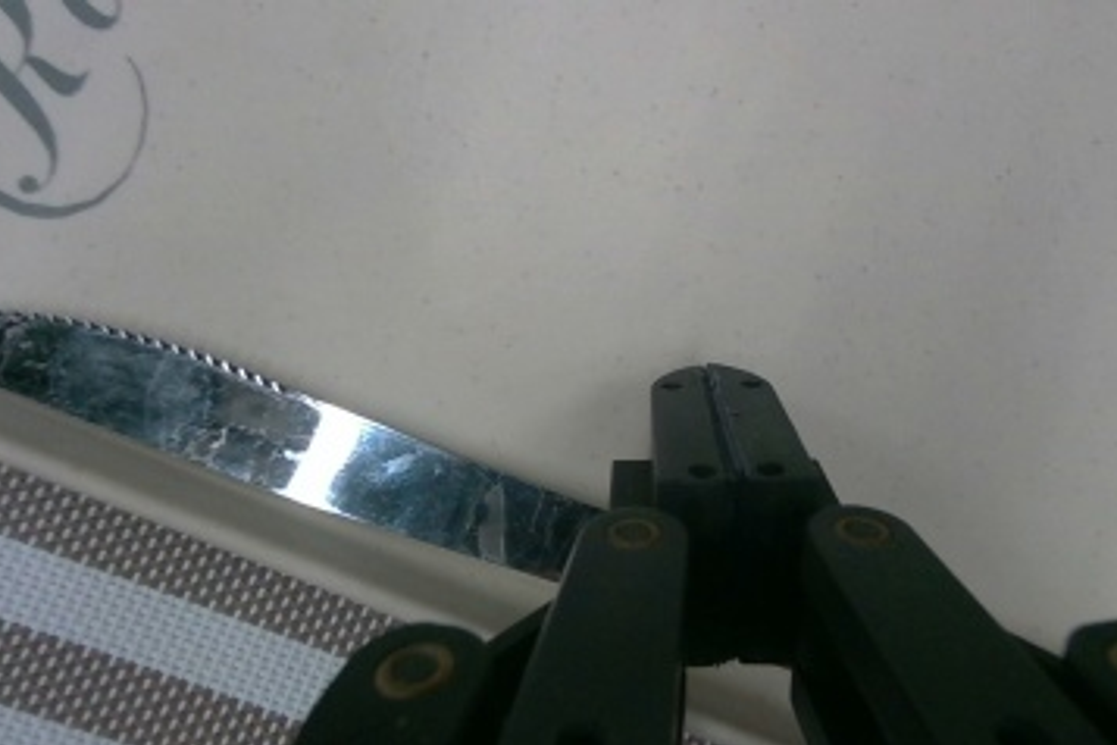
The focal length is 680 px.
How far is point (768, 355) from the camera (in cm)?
11.6
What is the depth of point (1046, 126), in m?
0.124
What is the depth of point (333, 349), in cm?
10.7
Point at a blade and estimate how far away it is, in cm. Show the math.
Pixel: (126, 383)
Opposite edges: (266, 487), (300, 396)
Size in pixels = √((300 − 266)² + (487 − 396)²) = 97 px
Real size ≈ 1.5 cm
Distance = focal length × real size ÷ size in pixels = 680 × 1.5 ÷ 97 = 10.5 cm
